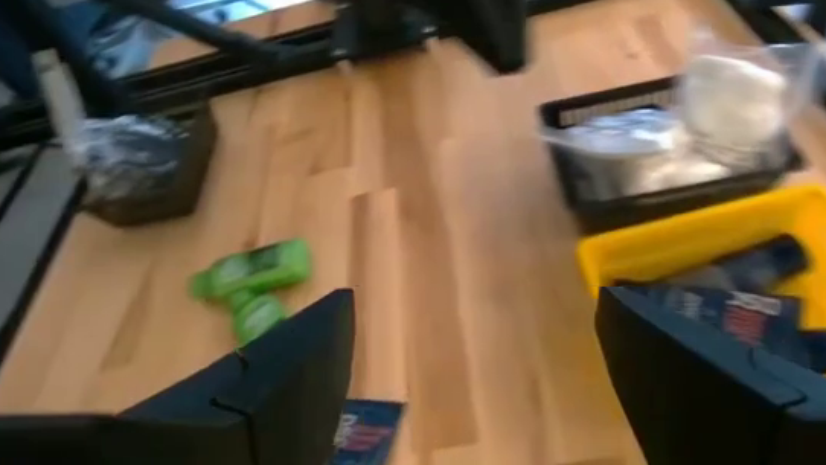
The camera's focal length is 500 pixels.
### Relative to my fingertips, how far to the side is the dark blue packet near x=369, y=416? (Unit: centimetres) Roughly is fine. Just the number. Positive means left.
+6

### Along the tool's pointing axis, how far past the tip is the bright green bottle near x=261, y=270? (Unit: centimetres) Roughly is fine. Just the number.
26

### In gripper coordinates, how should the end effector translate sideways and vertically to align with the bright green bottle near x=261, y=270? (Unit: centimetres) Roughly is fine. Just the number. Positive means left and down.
[+15, +12]

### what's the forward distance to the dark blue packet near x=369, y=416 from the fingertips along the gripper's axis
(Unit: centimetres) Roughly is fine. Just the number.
16

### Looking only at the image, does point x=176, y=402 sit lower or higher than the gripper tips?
lower

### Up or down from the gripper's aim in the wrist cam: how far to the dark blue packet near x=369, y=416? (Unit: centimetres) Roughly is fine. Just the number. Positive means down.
+18

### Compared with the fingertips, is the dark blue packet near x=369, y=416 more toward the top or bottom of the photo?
bottom

